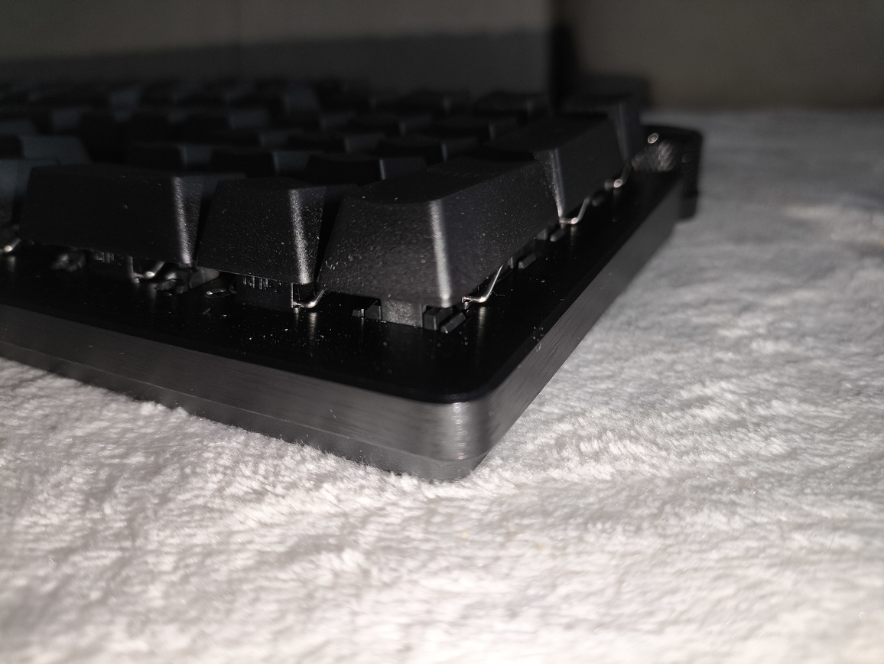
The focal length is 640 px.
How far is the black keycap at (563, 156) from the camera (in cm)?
11.3
